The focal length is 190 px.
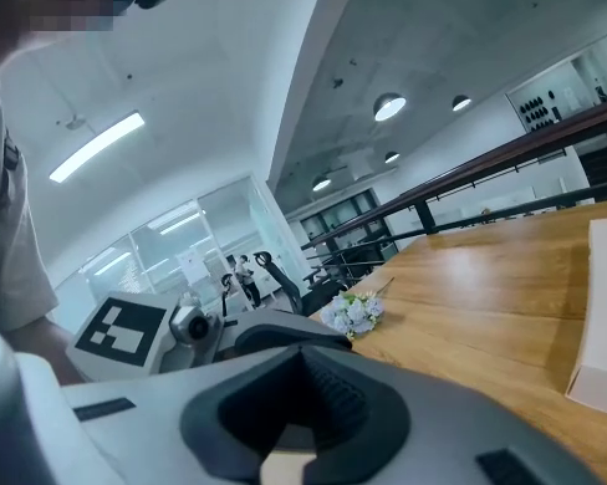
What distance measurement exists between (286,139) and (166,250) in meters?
2.196

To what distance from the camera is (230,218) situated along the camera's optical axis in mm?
3227

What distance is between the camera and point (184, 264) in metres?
2.254

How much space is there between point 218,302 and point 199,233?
103.0 centimetres

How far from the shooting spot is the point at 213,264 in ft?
7.854

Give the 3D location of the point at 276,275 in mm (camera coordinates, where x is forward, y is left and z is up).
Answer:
(1841, 267, -329)

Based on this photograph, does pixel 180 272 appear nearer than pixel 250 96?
No

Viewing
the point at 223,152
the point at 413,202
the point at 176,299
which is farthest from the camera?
the point at 223,152

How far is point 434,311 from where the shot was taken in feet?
1.072

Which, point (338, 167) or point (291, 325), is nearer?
point (291, 325)

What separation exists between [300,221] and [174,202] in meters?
3.560

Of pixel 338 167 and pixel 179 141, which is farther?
pixel 338 167

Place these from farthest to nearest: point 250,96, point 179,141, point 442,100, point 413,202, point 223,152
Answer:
1. point 442,100
2. point 223,152
3. point 179,141
4. point 250,96
5. point 413,202

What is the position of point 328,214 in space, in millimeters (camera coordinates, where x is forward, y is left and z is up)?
(5653, -776, 854)

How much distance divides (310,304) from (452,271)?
4.615 ft

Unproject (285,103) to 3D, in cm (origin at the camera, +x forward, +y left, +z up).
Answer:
(141.7, 15.0, 119.7)

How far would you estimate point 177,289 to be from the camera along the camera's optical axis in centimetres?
228.3

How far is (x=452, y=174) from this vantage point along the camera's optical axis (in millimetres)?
670

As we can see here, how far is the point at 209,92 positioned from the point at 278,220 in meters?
1.892

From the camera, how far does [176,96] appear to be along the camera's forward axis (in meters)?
1.518

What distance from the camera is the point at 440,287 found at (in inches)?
15.23

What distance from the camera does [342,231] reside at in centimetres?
171.5

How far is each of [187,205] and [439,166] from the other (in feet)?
20.153
